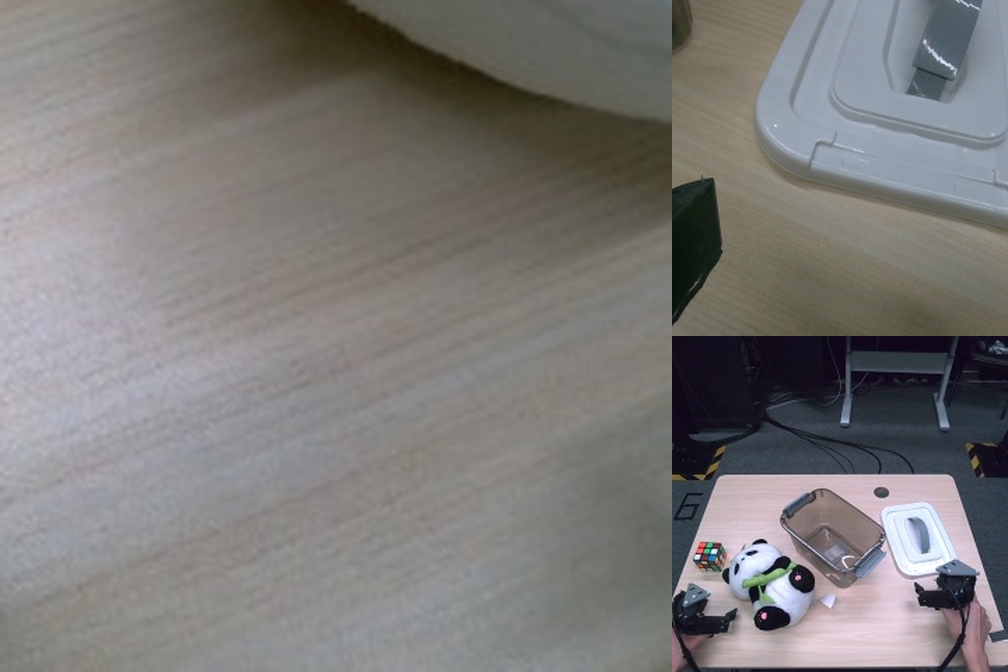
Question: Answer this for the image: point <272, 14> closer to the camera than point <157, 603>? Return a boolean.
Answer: False

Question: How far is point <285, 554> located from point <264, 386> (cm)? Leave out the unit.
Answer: 2.0

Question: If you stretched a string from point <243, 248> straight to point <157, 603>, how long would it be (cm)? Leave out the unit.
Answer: 4.6

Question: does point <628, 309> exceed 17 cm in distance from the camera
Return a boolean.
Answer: False

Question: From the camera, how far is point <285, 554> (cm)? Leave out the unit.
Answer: 9.7

